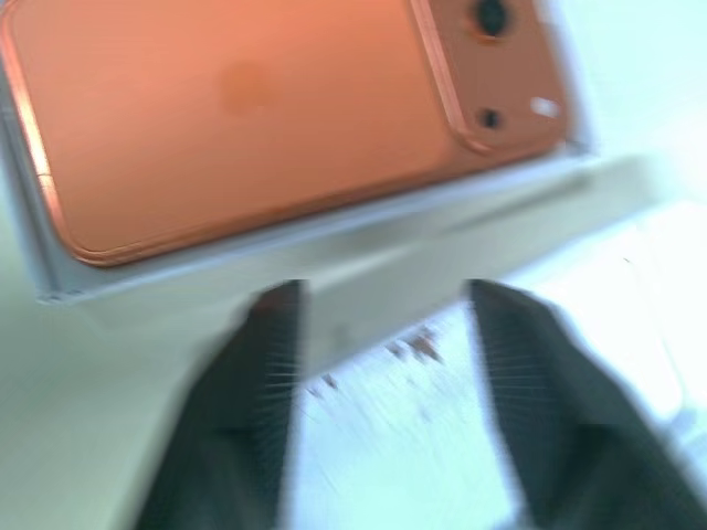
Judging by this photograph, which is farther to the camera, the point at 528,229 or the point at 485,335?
the point at 528,229

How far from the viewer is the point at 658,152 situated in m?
0.182

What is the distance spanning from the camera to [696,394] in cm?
17.5

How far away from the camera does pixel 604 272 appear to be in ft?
0.556

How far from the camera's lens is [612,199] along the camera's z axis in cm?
17.4

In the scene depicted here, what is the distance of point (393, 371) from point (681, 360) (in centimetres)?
12.4

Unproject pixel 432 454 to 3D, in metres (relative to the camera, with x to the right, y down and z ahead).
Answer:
(0.028, 0.062, 0.142)

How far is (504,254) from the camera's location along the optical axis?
159mm

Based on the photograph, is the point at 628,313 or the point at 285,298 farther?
the point at 628,313

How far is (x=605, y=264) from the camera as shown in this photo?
0.558ft

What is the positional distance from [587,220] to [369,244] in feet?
0.300

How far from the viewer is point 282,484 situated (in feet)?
0.253

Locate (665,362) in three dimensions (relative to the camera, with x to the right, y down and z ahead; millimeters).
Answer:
(127, 39, 172)

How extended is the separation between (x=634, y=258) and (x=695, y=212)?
39 mm

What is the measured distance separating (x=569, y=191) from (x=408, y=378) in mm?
98

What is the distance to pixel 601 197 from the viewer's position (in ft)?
0.568

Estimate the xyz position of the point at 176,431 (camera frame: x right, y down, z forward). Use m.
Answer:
(-0.026, 0.025, 0.065)

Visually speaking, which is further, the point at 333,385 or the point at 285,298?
the point at 333,385

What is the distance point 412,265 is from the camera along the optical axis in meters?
0.148

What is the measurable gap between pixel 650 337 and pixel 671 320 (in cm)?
1.2

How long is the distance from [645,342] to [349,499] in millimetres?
130
